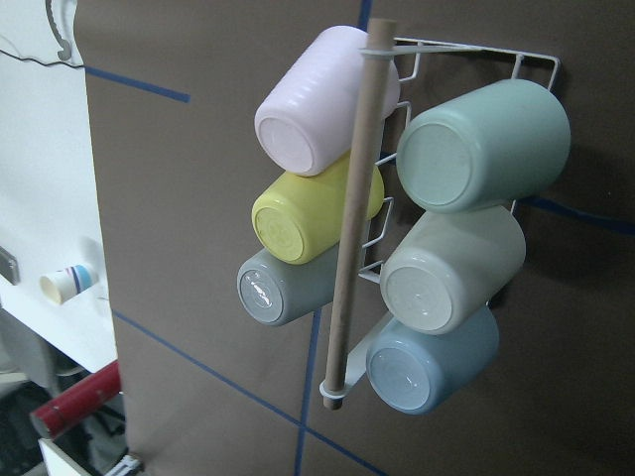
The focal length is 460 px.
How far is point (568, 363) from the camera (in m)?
0.406
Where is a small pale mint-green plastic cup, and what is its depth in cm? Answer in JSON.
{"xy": [492, 146], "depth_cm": 23.0}
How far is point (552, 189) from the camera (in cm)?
36.6
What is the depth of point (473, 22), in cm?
35.5
